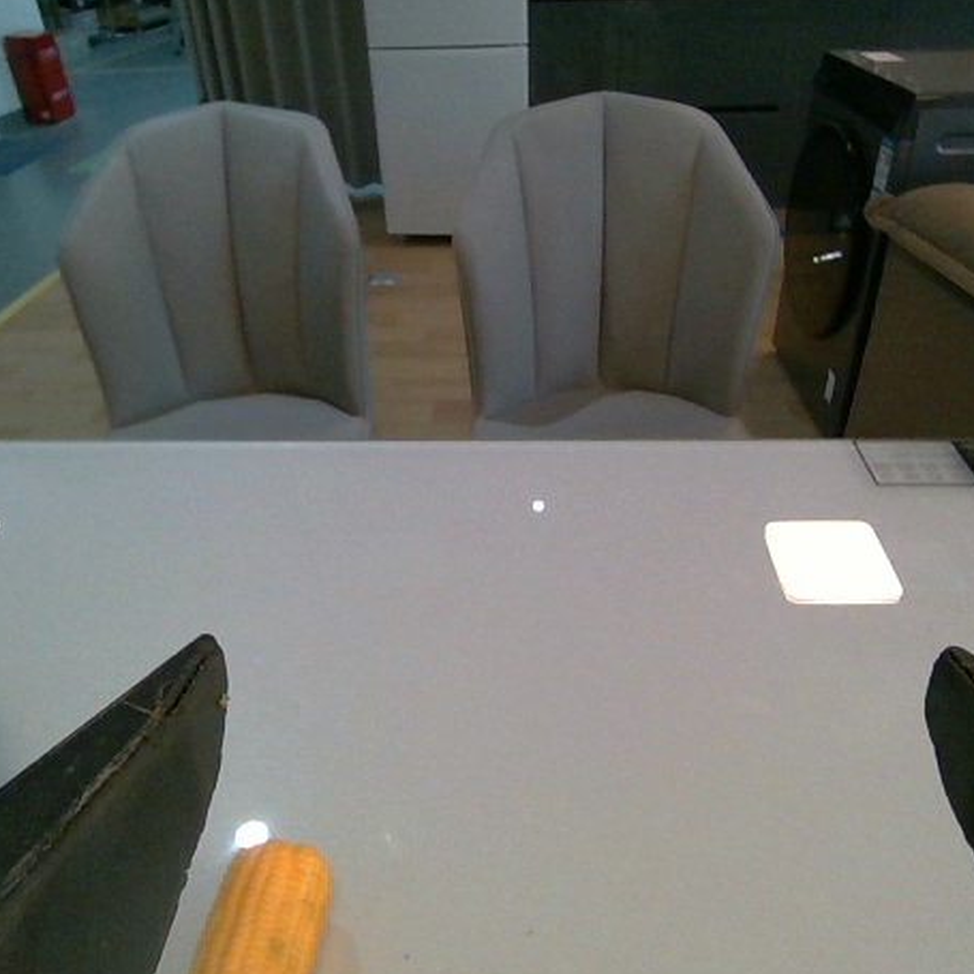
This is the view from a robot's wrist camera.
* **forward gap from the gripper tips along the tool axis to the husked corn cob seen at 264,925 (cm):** 14.7
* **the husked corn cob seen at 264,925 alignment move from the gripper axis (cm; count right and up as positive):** [-11.4, -28.4]
